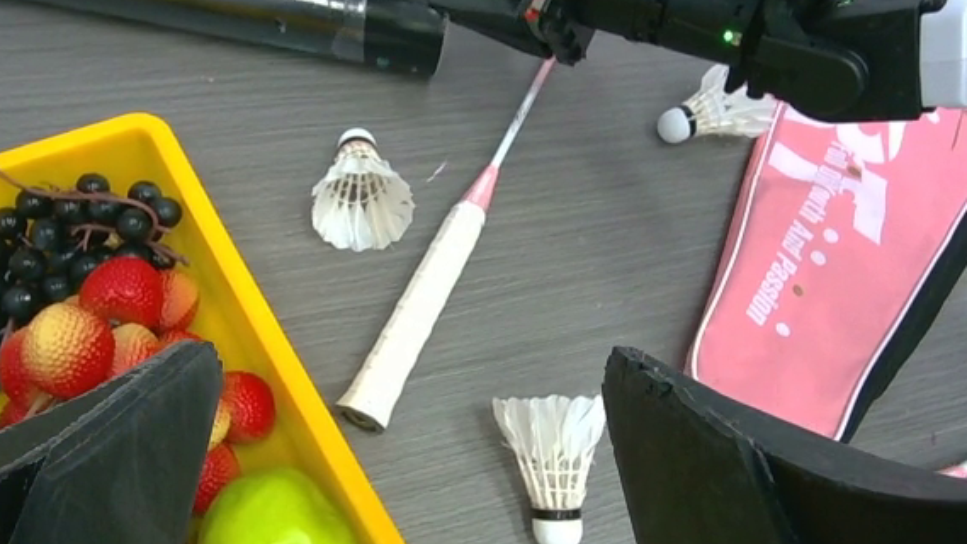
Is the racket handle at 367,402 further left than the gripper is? yes
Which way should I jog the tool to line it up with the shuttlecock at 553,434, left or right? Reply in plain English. Easy: right.
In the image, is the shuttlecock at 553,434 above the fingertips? No.
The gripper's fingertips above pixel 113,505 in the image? Yes.
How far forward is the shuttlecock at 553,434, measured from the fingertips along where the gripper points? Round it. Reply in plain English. 0.08 meters along the approach axis.
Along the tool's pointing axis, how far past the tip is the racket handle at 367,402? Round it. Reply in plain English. 0.10 meters in the pointing direction.
